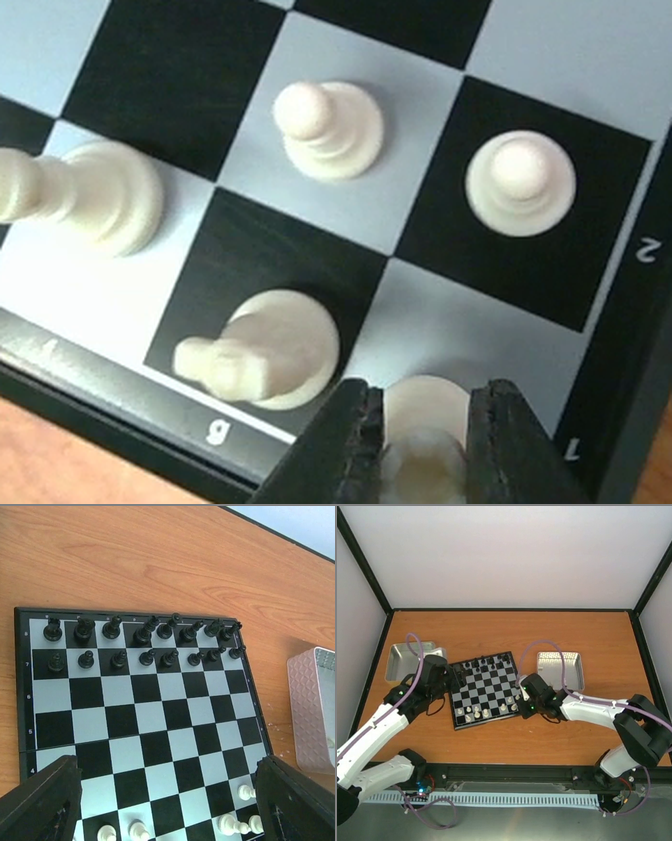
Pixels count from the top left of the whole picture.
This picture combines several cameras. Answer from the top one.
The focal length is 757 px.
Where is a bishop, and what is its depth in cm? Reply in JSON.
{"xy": [68, 197], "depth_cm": 10.7}
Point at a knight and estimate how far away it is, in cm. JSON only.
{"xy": [261, 350], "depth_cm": 9.1}
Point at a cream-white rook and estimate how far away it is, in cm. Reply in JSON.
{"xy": [426, 468], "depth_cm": 8.5}
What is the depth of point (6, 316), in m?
0.126
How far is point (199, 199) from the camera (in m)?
0.124
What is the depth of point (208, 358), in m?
0.092
